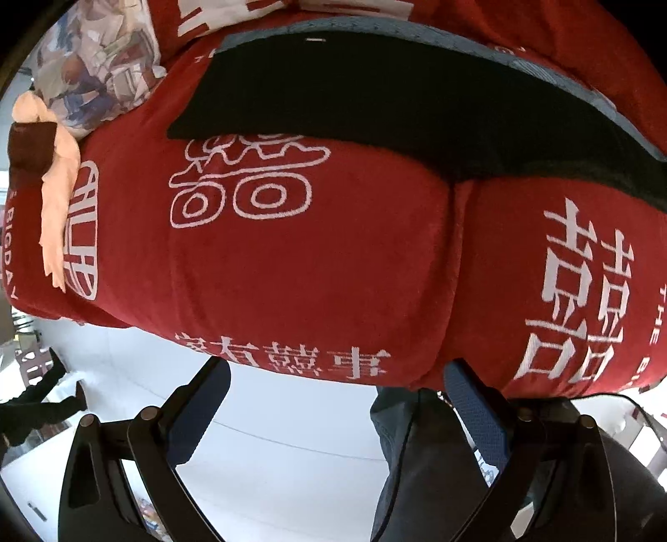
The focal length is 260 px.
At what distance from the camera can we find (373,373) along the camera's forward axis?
270mm

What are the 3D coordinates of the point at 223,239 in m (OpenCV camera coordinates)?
(-0.111, -0.044, 0.236)

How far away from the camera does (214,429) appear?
0.805m

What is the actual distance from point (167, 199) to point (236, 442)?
0.915 meters

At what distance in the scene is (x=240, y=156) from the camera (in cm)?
22.7

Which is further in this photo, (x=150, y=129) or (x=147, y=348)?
(x=147, y=348)

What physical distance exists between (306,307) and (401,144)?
17.9 cm

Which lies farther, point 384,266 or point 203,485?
point 203,485

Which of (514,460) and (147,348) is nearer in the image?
(514,460)

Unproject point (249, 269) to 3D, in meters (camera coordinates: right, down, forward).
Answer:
(-0.083, -0.014, 0.239)

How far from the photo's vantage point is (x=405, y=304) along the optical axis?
23.4cm

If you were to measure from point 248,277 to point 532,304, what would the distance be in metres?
0.290

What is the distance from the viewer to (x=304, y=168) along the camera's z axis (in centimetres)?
22.4

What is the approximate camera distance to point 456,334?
0.238 m

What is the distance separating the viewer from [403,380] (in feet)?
0.893

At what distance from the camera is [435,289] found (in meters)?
0.231

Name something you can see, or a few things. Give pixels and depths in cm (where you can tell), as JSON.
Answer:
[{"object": "white tiled floor", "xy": [271, 450], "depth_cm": 78.0}, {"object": "black pants", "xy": [396, 100], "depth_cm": 19.8}, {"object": "patterned pillow", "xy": [96, 63]}, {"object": "red blanket", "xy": [292, 259], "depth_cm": 23.3}, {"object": "peach cloth", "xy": [56, 200]}]

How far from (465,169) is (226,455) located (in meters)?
1.154
